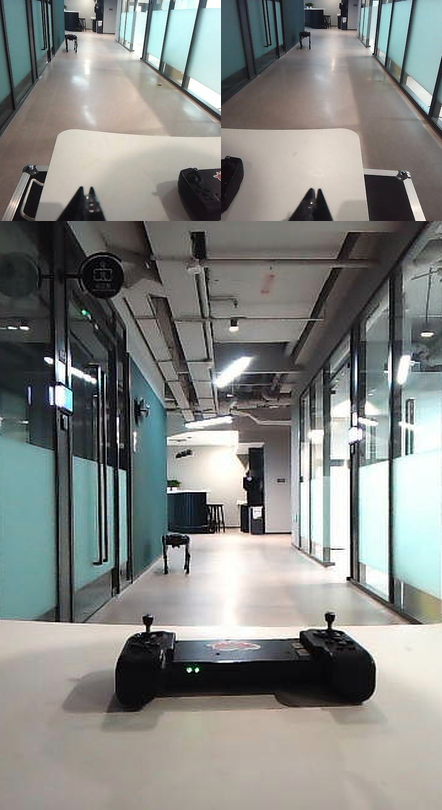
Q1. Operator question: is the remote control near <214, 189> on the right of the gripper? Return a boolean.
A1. true

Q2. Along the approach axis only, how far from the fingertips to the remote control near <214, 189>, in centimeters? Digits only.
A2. 20.3

